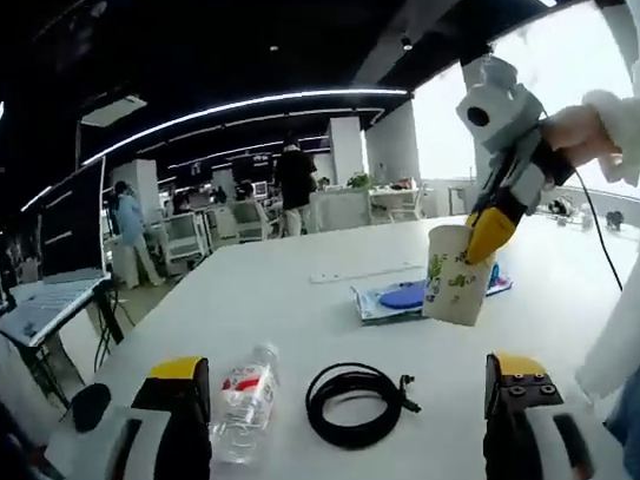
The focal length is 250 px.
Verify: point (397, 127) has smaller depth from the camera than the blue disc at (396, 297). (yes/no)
No.
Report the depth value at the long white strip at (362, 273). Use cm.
63.3
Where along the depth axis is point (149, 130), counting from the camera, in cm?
374.4
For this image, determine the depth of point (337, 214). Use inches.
71.8
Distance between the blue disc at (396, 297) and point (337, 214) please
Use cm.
141.0
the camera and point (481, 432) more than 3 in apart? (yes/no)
Yes.
